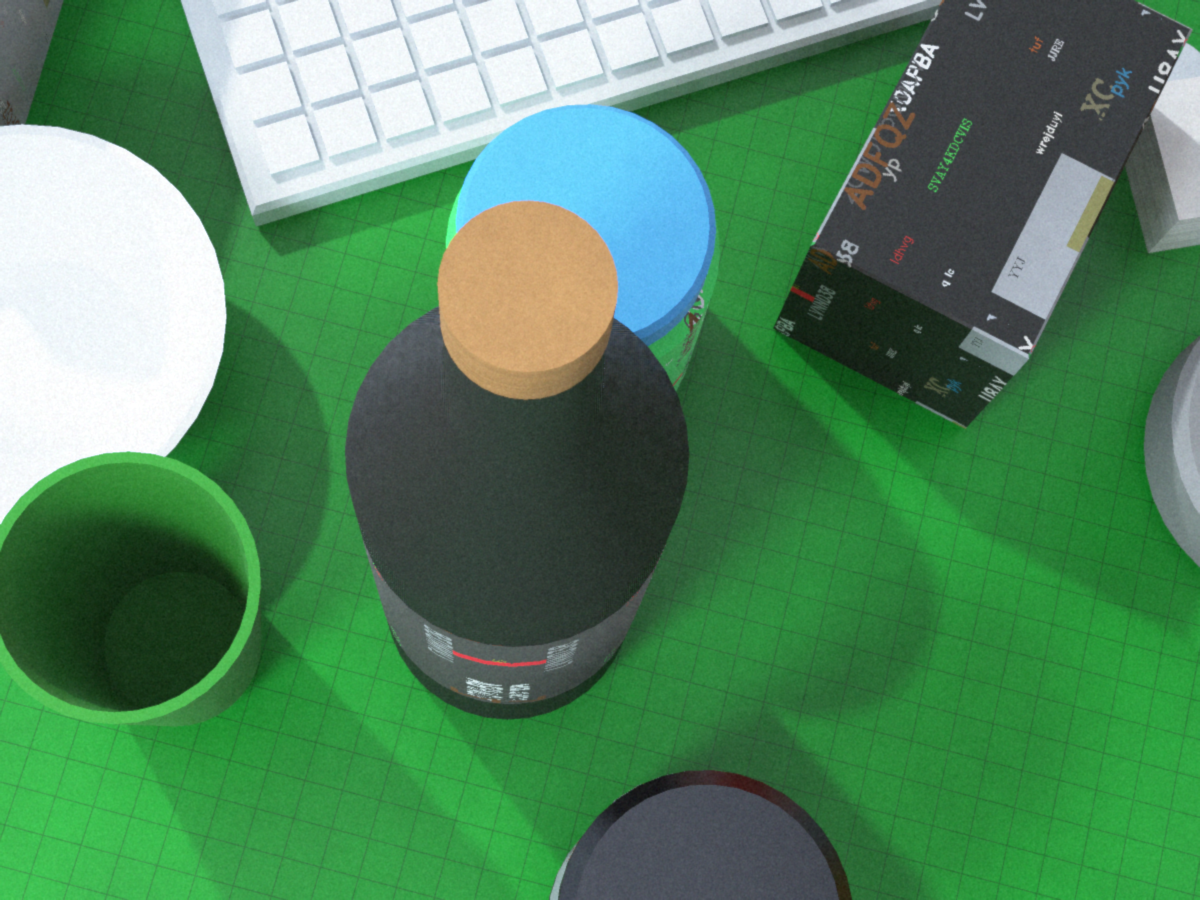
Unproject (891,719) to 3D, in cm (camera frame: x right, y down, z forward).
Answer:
(9.0, 8.3, 62.8)

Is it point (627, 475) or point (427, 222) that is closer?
point (627, 475)

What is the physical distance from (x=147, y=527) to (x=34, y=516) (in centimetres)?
5.1

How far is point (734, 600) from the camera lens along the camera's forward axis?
635 millimetres

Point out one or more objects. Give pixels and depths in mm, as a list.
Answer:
- box (979,193): 586 mm
- cup (129,592): 621 mm

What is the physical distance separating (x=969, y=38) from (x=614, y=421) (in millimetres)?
244

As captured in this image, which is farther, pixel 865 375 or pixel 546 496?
pixel 865 375

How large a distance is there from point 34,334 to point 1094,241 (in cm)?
34.2

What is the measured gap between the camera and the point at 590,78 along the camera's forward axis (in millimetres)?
658

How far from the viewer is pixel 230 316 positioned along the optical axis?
2.127ft

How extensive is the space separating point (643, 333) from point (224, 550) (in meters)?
0.14

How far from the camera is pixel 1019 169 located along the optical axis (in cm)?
58.8

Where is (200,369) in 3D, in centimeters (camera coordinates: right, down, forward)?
(-12.0, -2.4, 61.3)

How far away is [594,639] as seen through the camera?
503mm

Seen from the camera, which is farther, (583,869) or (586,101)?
(586,101)

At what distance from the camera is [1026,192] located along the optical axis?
58.7cm

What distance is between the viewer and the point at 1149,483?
647 mm

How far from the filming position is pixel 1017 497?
0.65 meters
